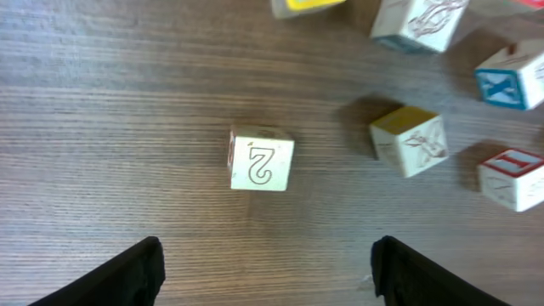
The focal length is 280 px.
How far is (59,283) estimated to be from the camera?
6.93 inches

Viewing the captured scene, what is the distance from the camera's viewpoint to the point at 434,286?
64mm

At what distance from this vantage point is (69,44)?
0.444 ft

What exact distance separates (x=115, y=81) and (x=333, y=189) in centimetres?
14.9

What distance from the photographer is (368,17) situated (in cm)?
16.0

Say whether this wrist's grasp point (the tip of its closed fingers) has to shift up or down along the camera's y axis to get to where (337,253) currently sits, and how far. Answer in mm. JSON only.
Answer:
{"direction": "down", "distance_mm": 44}

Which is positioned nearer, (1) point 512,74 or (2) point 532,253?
(1) point 512,74

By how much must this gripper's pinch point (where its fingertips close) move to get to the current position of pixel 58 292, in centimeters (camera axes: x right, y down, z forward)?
(-4.6, -0.3, -3.6)

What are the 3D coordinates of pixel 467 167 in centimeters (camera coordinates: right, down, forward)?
(15.0, 1.0, 21.1)

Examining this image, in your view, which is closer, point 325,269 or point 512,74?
point 512,74

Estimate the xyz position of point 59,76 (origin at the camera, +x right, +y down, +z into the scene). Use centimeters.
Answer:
(-10.9, -4.0, 13.9)

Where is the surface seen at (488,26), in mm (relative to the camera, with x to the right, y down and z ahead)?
(139, -82, 177)

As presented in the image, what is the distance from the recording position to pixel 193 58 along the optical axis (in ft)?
0.488

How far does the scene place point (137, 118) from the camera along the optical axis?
153 millimetres

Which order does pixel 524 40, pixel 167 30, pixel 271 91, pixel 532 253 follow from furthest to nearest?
pixel 532 253
pixel 524 40
pixel 271 91
pixel 167 30

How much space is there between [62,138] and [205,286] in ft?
0.437

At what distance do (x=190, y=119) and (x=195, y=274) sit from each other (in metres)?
0.111

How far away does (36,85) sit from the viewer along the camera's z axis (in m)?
0.138

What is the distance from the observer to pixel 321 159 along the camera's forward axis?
18.4 cm

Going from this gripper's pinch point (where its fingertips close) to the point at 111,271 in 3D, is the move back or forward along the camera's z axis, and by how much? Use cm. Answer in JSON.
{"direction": "back", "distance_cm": 2.7}

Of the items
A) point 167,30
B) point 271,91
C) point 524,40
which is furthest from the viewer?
point 524,40

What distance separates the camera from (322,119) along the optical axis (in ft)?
0.574

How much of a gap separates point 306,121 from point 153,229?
12.0 cm

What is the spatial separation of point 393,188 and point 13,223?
245mm

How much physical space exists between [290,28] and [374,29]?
49 millimetres

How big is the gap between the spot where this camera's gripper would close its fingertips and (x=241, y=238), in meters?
0.102

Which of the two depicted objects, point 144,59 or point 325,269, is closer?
point 144,59
